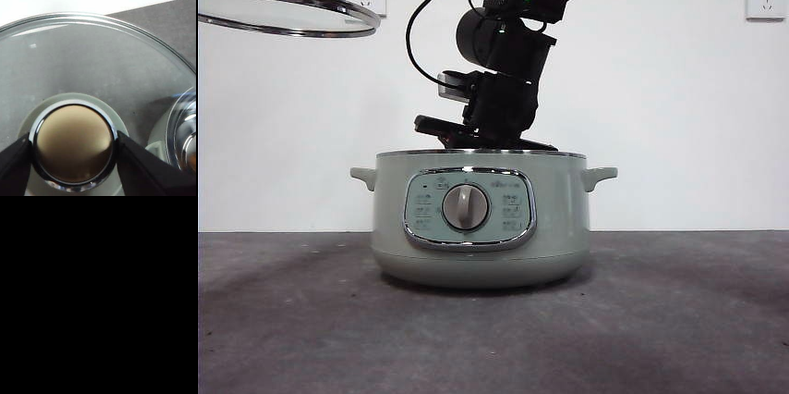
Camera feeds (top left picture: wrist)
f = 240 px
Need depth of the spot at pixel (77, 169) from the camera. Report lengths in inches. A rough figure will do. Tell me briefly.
The depth of the spot at pixel (77, 169) is 4 inches.

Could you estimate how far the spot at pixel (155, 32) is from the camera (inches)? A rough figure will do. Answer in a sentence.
Relative to the camera, the spot at pixel (155, 32) sits at a depth of 25 inches.

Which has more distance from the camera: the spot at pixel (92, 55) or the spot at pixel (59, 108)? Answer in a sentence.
In terms of distance to the camera, between the spot at pixel (59, 108) and the spot at pixel (92, 55) the larger belongs to the spot at pixel (92, 55).

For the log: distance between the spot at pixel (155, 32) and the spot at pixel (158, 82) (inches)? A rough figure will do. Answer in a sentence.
Measured point to point, the spot at pixel (155, 32) and the spot at pixel (158, 82) are 6 inches apart.

